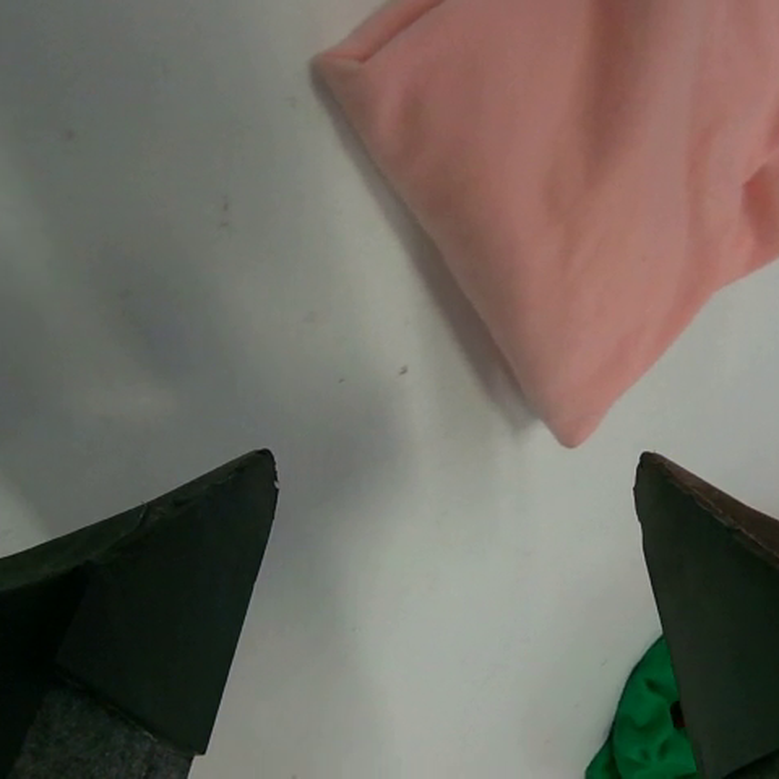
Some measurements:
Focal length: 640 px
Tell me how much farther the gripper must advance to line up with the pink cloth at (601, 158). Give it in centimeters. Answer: Around 8.3 centimeters forward.
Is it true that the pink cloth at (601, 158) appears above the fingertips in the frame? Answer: Yes.
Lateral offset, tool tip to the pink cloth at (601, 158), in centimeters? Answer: Estimate: 4.0 centimeters to the right.
